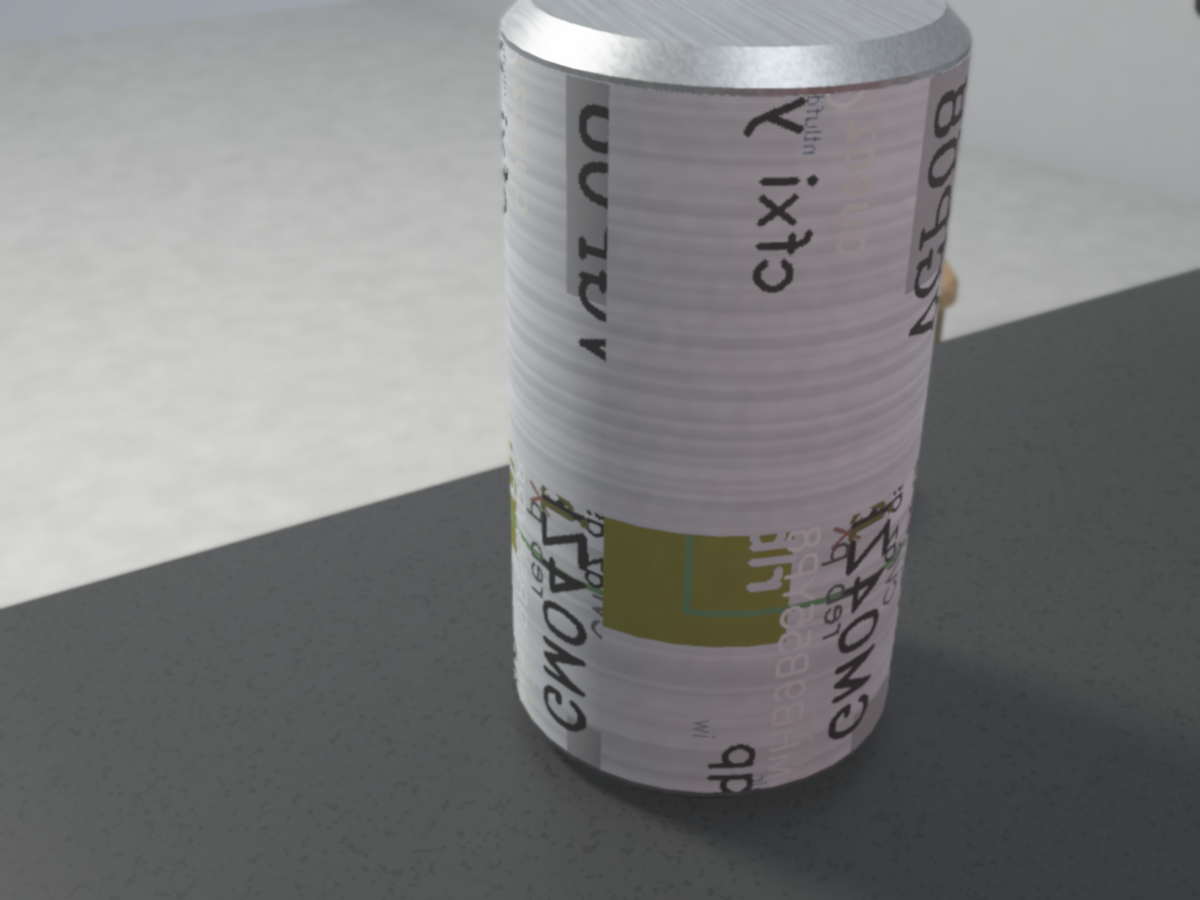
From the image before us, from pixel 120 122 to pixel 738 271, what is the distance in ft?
11.915

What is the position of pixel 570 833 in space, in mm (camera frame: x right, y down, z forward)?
(-5, 61, 235)

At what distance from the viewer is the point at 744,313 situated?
19.5cm

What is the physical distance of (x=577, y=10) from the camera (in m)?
0.198

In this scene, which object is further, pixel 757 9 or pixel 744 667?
pixel 744 667

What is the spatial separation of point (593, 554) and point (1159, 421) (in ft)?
0.638

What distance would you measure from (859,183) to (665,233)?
0.084ft

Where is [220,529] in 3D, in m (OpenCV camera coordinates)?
(-0.505, 0.106, 1.971)

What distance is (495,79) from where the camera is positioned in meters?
3.910

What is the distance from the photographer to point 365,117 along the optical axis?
141.79 inches

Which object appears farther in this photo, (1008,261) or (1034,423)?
(1008,261)

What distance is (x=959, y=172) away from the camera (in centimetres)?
328.4

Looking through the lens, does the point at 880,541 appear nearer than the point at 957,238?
Yes

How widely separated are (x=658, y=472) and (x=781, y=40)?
6.1 centimetres

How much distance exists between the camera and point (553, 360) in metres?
0.212

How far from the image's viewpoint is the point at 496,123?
356.9cm

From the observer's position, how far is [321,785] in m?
0.244
